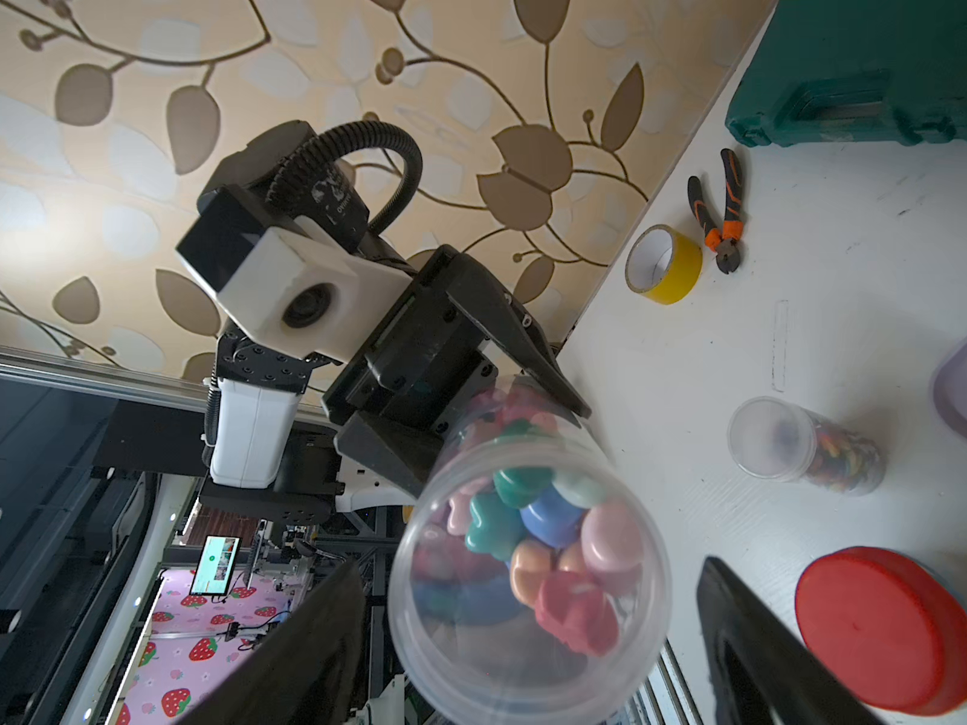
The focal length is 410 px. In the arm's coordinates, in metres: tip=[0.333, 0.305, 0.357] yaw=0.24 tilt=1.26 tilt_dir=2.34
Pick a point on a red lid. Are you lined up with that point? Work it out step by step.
Red lid: pixel (886, 630)
Spot straight below the gripper: (903, 593)
Offset right in the image ≈ -0.013 m
Offset up in the image ≈ -0.015 m
Image right, in the arm's axes = (cos(yaw), sin(yaw)) = (cos(0.24), sin(0.24)) = (0.971, 0.238)
Image up, in the arm's axes = (-sin(yaw), cos(yaw)) = (-0.238, 0.971)
Move = offset right * image right + offset up * image up = -0.013 * (0.971, 0.238) + (-0.015) * (-0.238, 0.971) = (-0.009, -0.018) m
New position = tip + move = (0.333, 0.305) + (-0.009, -0.018) = (0.324, 0.287) m
Length of the move = sqrt((-0.009)^2 + (-0.018)^2) = 0.02012 m
Lined up (within 0.02 m)? 0.02012 >= 0.02, so no
